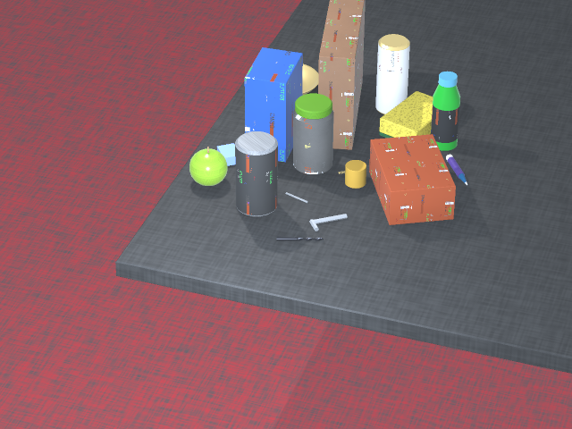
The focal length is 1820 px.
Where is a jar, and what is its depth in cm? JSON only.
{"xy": [313, 134], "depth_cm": 290.2}
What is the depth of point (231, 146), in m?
2.994
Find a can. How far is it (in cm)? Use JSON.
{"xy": [256, 173], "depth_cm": 280.5}
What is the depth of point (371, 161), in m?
2.936
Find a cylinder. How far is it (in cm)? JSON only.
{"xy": [356, 173], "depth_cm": 290.6}
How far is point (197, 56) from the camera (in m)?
4.642
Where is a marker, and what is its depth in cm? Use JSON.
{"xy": [456, 168], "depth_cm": 295.3}
